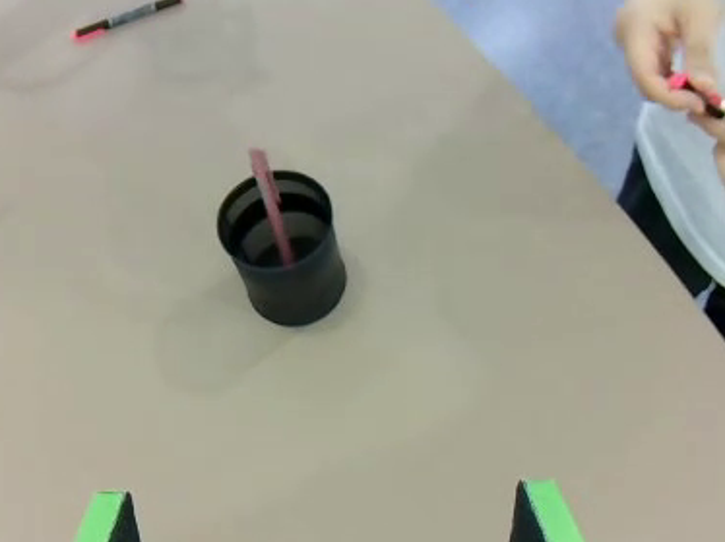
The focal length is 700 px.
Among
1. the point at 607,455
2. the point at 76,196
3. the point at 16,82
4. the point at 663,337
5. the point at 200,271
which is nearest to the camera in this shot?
the point at 607,455

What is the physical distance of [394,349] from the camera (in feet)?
1.775

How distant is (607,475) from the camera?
1.584 ft

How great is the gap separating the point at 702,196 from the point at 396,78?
1.108ft

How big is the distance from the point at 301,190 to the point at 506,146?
21.6 centimetres

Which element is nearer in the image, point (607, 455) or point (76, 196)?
point (607, 455)

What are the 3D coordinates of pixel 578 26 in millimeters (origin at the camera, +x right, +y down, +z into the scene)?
(658, -742, 1980)

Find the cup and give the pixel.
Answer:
(285, 254)

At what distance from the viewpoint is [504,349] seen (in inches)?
21.01

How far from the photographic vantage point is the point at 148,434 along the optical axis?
1.710 feet

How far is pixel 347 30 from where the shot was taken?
27.71 inches

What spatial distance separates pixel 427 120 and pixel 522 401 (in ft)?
0.901

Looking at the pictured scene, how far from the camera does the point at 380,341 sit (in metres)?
0.544

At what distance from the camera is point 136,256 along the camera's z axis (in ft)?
1.955

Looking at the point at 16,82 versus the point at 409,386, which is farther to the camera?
the point at 16,82

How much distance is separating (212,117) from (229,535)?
39.1cm

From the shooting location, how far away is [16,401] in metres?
0.540

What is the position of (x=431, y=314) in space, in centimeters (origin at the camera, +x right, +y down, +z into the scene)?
(5.4, 3.4, 55.2)
